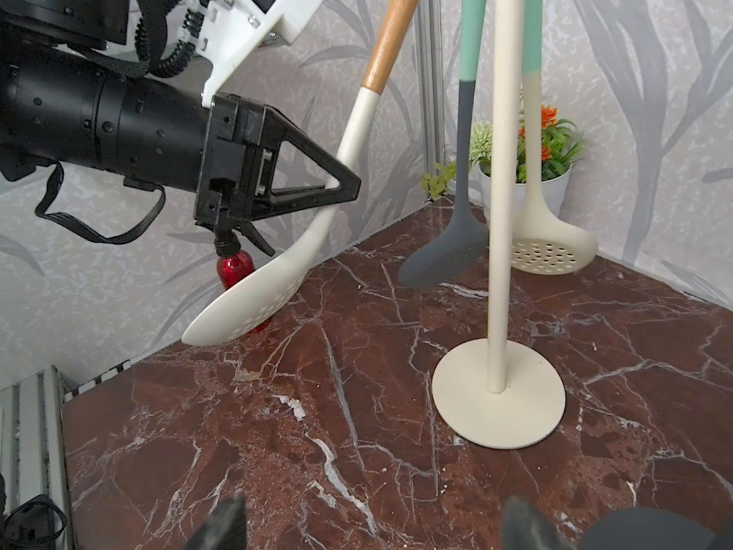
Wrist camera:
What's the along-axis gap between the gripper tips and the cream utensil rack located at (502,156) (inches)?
10.4
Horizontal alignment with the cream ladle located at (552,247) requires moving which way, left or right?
right
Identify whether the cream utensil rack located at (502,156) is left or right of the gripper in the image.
right
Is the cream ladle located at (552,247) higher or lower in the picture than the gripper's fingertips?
higher
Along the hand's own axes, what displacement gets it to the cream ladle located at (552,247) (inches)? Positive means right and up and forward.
(6.3, -2.4, 11.3)
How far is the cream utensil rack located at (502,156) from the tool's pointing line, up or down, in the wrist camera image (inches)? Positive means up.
0.7
